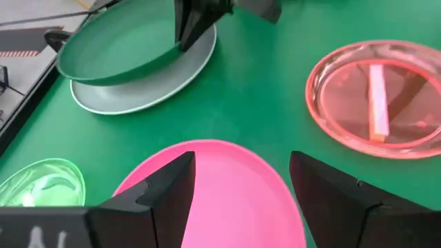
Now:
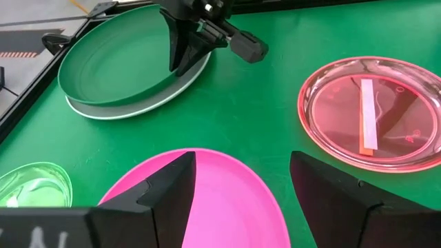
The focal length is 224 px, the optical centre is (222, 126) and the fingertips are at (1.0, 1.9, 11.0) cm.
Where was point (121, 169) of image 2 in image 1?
[132, 162]
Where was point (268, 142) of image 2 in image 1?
[277, 132]
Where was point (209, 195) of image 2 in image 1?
[220, 186]
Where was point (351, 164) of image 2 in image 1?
[361, 151]
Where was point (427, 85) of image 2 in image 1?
[438, 68]
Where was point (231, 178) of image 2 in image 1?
[242, 169]
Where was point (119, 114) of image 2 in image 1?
[126, 108]
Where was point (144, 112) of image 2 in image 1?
[151, 106]
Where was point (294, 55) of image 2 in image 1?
[301, 42]
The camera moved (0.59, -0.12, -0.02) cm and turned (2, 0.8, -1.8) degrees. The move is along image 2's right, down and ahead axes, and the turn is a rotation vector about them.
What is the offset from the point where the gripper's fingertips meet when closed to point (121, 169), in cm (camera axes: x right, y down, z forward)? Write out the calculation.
In image 1: (132, 162)
Lens distortion: small
With the camera's turn undone = (132, 162) rotated by (-2, -0.8, 1.8) degrees = (127, 167)
Parallax in x = 127 - 121 = 6 px, too small to triangulate
Depth by eye ≈ 27.4 cm
Right of the camera = (x - centre x) × depth / focal length = (121 - 222) × 27.4 / 224 = -12.4 cm
Down from the camera = (y - centre y) × depth / focal length = (169 - 126) × 27.4 / 224 = 5.3 cm
From the fingertips = (right, down, depth) - fingertips = (-12.4, 5.3, 27.4) - (1.0, 1.9, 11.0) = (-13.4, 3.4, 16.4) cm
Would closing now pinch that exact spot? no
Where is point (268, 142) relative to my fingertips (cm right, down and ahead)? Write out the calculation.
In image 1: (277, 132)
Lens distortion: small
With the camera's turn undone = (277, 132) rotated by (-2, -0.8, 1.8) degrees = (273, 141)
Parallax in x = 273 - 268 = 5 px, too small to triangulate
Depth by eye ≈ 25.1 cm
Right of the camera = (x - centre x) × depth / focal length = (268 - 222) × 25.1 / 224 = 5.2 cm
Down from the camera = (y - centre y) × depth / focal length = (142 - 126) × 25.1 / 224 = 1.8 cm
From the fingertips = (right, down, depth) - fingertips = (5.2, 1.8, 25.1) - (1.0, 1.9, 11.0) = (4.2, -0.1, 14.1) cm
Would closing now pinch that exact spot? no
